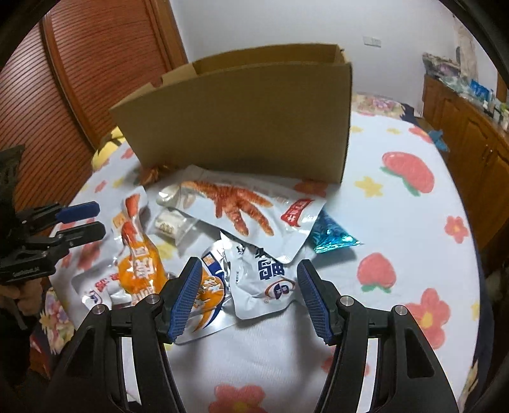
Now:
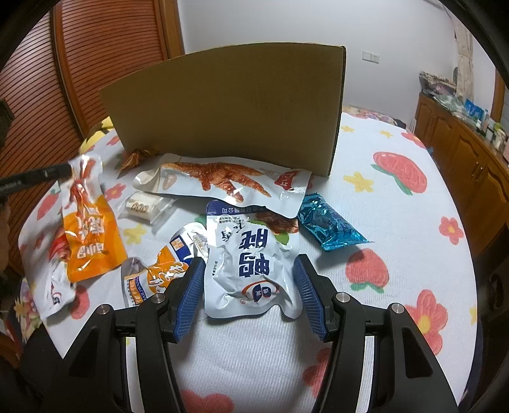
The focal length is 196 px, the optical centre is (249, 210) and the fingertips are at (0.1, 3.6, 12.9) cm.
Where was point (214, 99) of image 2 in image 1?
[227, 119]
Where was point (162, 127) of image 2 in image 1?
[178, 145]
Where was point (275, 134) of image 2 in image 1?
[288, 151]
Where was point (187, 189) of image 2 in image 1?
[203, 212]
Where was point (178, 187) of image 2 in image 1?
[196, 208]
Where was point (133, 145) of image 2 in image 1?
[150, 160]
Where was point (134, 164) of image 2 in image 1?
[153, 179]
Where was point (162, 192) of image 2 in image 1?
[183, 210]
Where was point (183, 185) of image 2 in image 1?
[200, 206]
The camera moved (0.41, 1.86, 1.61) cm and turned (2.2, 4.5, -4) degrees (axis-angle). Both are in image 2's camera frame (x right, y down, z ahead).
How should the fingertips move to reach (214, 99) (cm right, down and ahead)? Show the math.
Same point in image 1: (227, 119)
Lens distortion: too large to triangulate
Depth ≈ 15.4 cm
Right of the camera ≈ -3.1 cm
Down from the camera ≈ -10.0 cm
From the fingertips = (right, down, depth) − fingertips = (-3.1, -10.0, 15.4) − (0.1, 3.6, 12.9) = (-3.2, -13.6, 2.5) cm
Between the fingers? no
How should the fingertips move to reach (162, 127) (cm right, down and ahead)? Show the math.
Same point in image 1: (178, 145)
Lens distortion: too large to triangulate
Depth ≈ 20.1 cm
Right of the camera ≈ -10.3 cm
Down from the camera ≈ -9.9 cm
From the fingertips = (right, down, depth) − fingertips = (-10.3, -9.9, 20.1) − (0.1, 3.6, 12.9) = (-10.4, -13.5, 7.2) cm
Between the fingers? no
